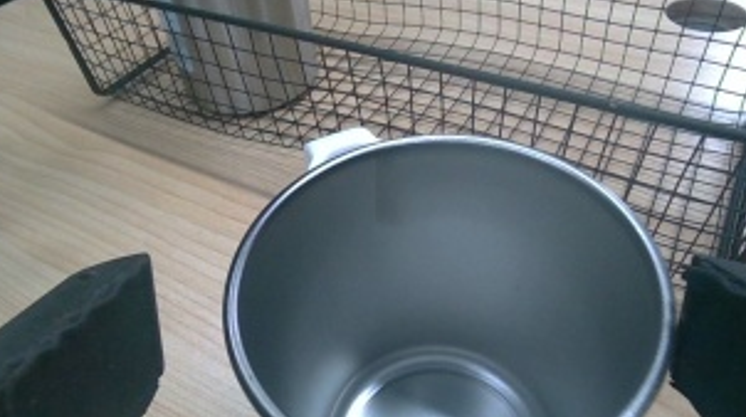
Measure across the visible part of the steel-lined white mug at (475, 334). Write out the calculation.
Actual size ≈ 7.3 cm
Endpoints: (226, 334), (670, 334)
Size in pixels = 670 − 226 = 444 px
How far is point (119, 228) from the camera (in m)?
0.274
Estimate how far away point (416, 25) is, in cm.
38.5
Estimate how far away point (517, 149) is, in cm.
13.0
